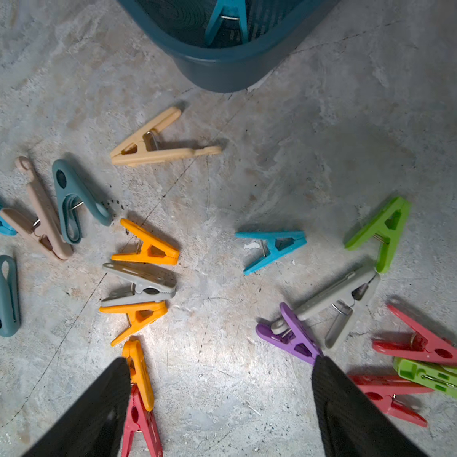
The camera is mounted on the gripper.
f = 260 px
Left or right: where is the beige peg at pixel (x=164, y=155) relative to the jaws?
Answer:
Should be left.
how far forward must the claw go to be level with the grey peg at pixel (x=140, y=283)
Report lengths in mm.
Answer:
Looks like 83 millimetres.
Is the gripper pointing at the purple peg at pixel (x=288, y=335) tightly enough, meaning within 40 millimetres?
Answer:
No.
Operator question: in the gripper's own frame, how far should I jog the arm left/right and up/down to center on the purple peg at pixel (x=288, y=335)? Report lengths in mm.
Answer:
Move 53 millimetres to the right and 59 millimetres down.
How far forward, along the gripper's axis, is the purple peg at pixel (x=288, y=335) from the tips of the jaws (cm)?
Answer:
About 6.9 centimetres.
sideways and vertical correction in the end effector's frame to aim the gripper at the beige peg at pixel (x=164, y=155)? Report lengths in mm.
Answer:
The in-plane displacement from the gripper axis to the beige peg at pixel (x=164, y=155) amounts to 35 millimetres to the left and 49 millimetres up.
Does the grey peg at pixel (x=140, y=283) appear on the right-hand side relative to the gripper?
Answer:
No.
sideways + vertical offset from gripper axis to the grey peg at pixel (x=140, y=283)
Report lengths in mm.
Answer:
To center the grey peg at pixel (x=140, y=283) on the tool axis, the gripper moves 53 millimetres to the left and 27 millimetres down.
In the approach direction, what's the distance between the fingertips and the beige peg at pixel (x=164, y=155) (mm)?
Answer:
114 millimetres.
